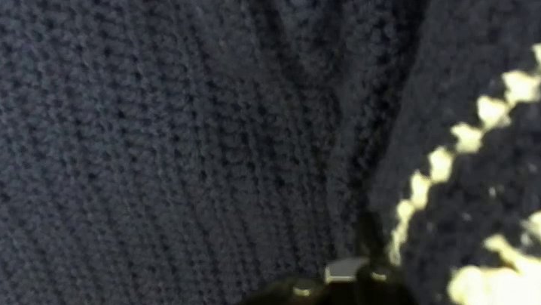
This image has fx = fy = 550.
1. Checking: how far is the cloth located at (105, 143) from my camera right now in centimeters? Just the number.
26.7
2. Pick the nearer of pixel (31, 32) and pixel (35, 217).
pixel (31, 32)
3. Which is more close to camera, pixel (479, 300) or pixel (310, 58)?
pixel (479, 300)
4. I need to know: is pixel (348, 130) over 10 cm from the camera?
Yes.
5. How much distance separates the camera from pixel (47, 285) in centimeters? Just the number.
30.6
6. Checking: how far is the cloth located at (105, 143) from pixel (35, 217) in centimeters? Just the number.
5.9
